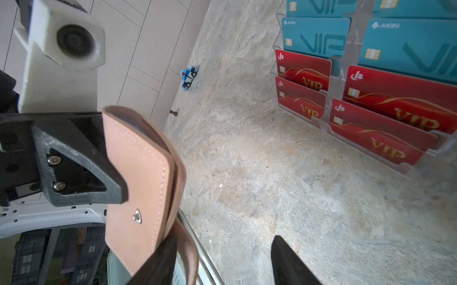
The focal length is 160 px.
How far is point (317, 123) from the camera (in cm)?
22.0
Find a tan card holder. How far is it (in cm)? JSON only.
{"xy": [143, 156], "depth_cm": 8.5}
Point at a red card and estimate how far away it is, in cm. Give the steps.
Location: (407, 97)
Opposite edges: (398, 120), (407, 76)
Span in the image = sqrt((407 - 398)**2 + (120 - 76)**2) = 45 px
Real span ~ 3.8 cm
Distance = focal length * real span / span in the image = 160 * 3.8 / 45 = 13.5 cm
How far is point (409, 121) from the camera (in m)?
0.143
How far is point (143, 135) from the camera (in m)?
0.085
